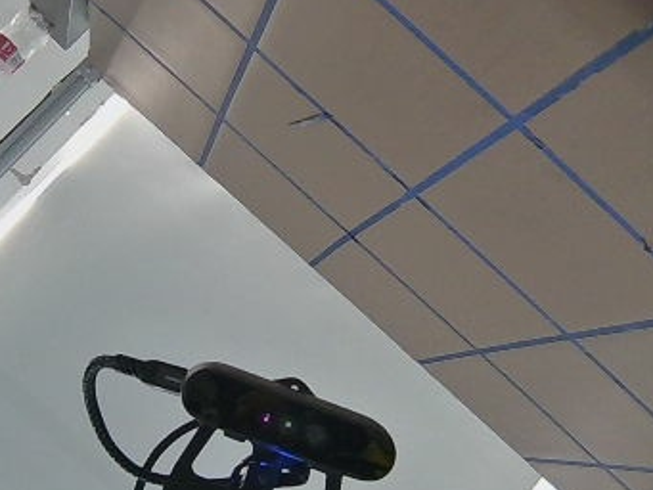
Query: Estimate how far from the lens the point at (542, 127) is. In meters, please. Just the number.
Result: 0.76
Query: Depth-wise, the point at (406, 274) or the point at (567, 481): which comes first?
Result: point at (406, 274)
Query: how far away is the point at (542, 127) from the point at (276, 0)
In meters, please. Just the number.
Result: 0.29
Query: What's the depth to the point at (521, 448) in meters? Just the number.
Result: 1.45
